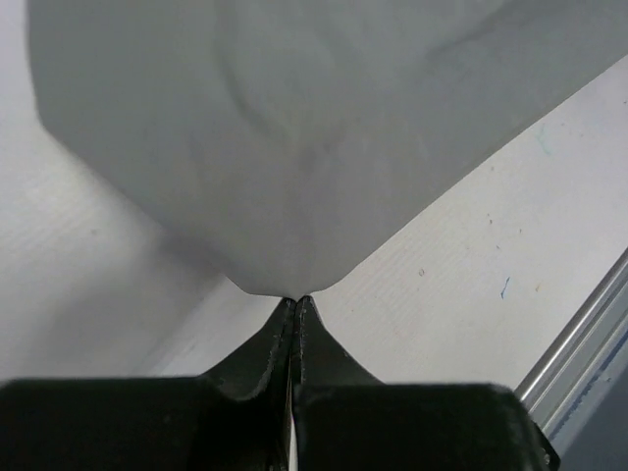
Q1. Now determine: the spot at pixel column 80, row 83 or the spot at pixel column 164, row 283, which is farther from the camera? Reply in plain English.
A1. I'd go with the spot at pixel column 164, row 283.

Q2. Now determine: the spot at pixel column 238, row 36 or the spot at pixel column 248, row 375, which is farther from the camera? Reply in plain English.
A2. I'd go with the spot at pixel column 238, row 36.

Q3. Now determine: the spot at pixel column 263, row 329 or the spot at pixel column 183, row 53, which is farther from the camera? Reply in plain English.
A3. I'd go with the spot at pixel column 183, row 53.

